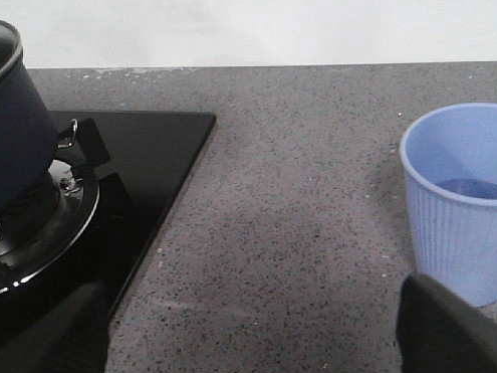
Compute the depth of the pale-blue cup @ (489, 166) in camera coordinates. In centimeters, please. 27.7 centimetres
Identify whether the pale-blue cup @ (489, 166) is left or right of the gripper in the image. Right
